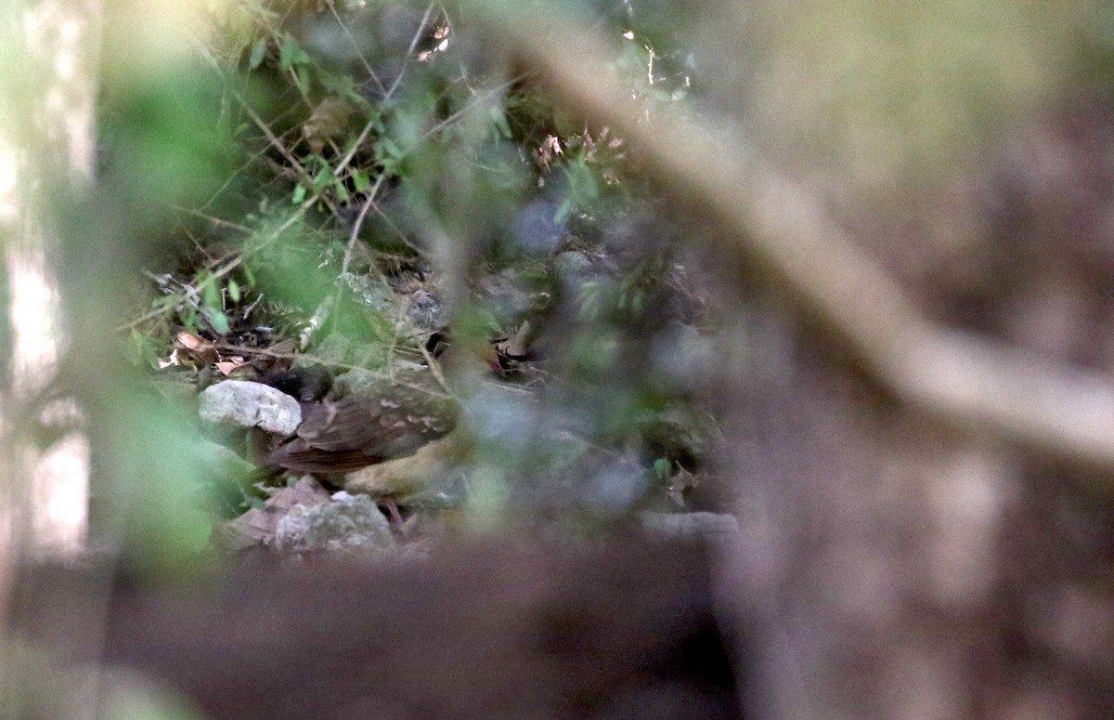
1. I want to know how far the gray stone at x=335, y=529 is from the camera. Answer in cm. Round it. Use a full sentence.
From the lens, the gray stone at x=335, y=529 is about 91 centimetres away.
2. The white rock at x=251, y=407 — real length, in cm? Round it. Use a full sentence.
Judging from the image, the white rock at x=251, y=407 is about 7 centimetres long.
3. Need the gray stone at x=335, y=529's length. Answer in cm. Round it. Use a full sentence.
The longest visible dimension of the gray stone at x=335, y=529 is 7 centimetres.
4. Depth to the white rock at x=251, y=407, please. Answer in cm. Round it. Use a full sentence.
Seen from the camera, the white rock at x=251, y=407 lies at a depth of 105 centimetres.
